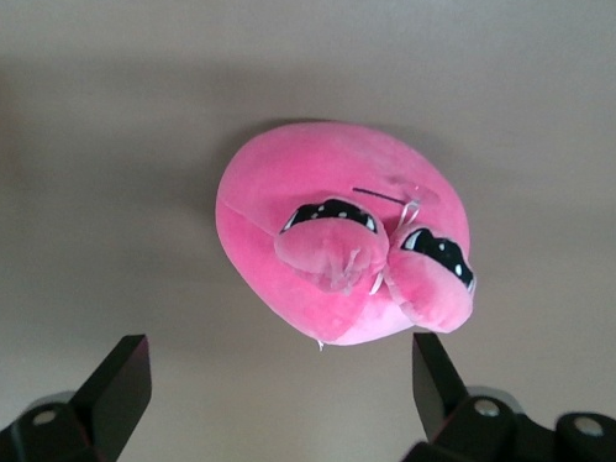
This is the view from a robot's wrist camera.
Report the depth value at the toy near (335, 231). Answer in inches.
~9.2 inches
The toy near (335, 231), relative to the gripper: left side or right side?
right
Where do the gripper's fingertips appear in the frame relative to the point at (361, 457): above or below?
above
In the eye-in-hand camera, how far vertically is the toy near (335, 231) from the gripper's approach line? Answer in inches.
up 0.9 inches
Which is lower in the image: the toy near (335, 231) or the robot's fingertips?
the robot's fingertips
